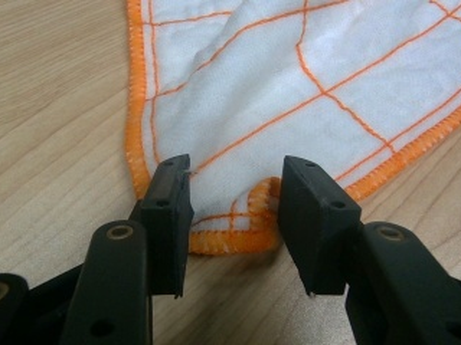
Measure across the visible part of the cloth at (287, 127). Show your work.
Actual size ≈ 14.1 cm
Endpoints: (126, 127), (457, 127)
Size in the image = 457 - 126 = 331 px
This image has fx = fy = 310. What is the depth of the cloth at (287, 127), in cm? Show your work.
Distance = focal length · actual size / size in the image = 310 · 14.1 / 331 = 13.2 cm
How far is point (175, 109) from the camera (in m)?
0.130
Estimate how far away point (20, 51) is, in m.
0.145
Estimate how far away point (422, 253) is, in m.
0.061
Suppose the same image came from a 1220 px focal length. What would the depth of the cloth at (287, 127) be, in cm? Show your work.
Distance = focal length · actual size / size in the image = 1220 · 14.1 / 331 = 52.0 cm
